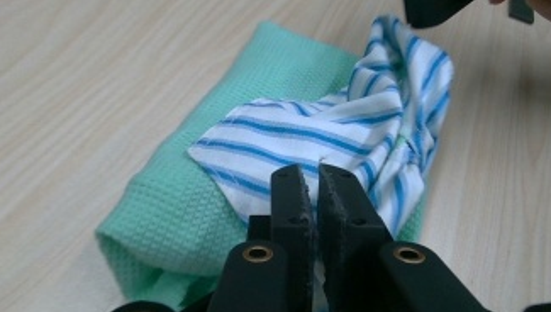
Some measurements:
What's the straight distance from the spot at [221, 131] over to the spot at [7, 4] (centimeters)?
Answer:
19 centimeters
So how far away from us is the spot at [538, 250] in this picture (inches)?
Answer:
7 inches
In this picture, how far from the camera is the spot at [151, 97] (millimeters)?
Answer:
202 millimeters
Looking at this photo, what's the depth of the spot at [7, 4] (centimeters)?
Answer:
23 centimeters
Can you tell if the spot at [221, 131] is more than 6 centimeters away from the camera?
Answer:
yes
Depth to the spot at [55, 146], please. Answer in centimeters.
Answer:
17 centimeters
